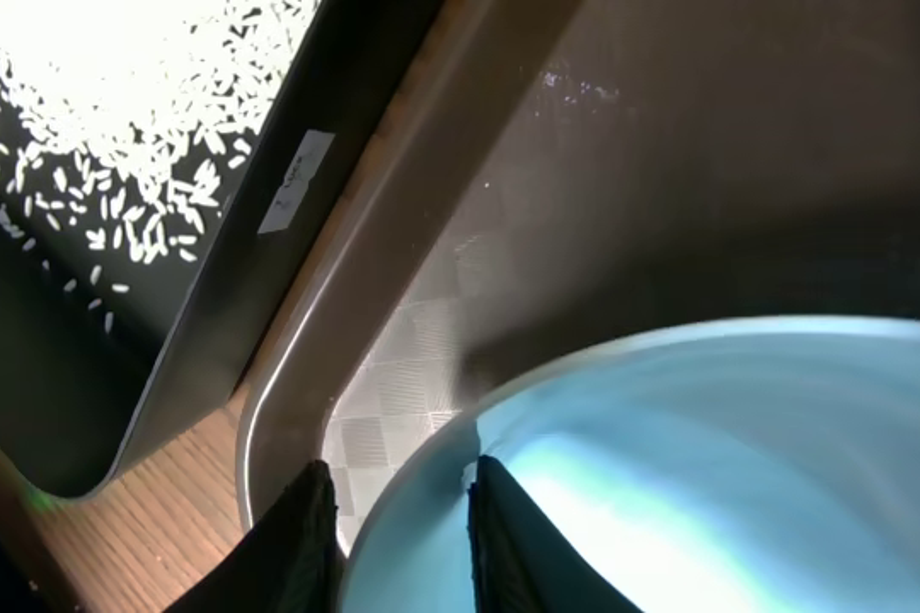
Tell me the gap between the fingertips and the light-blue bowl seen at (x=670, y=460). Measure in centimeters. 5.2 cm
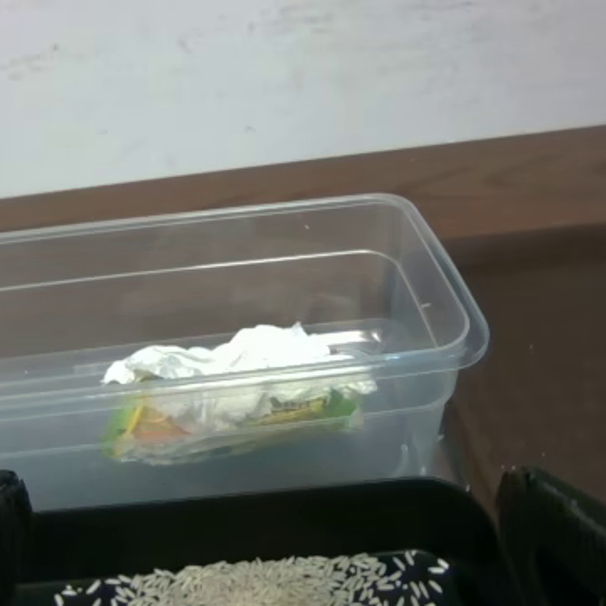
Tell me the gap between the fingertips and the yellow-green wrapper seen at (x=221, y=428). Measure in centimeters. 12.1 cm
